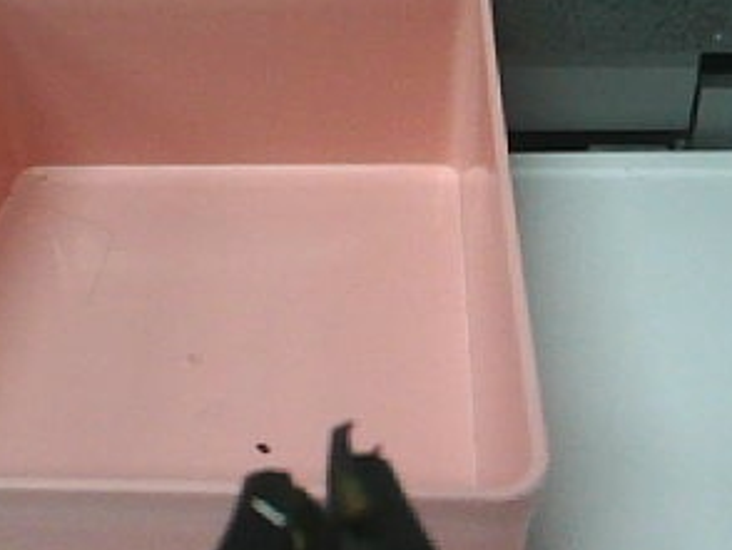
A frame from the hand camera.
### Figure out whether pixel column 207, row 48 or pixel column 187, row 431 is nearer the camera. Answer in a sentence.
Pixel column 187, row 431 sits closer.

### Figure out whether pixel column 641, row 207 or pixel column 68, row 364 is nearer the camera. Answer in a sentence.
Pixel column 68, row 364 sits closer.

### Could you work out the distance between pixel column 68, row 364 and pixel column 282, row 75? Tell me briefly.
Close to 17.4 cm.

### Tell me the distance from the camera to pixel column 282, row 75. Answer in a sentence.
I'd say 56.7 cm.

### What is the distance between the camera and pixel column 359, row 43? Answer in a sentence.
It's roughly 55.7 cm from the lens.

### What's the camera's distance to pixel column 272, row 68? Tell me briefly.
Approximately 56.4 cm.

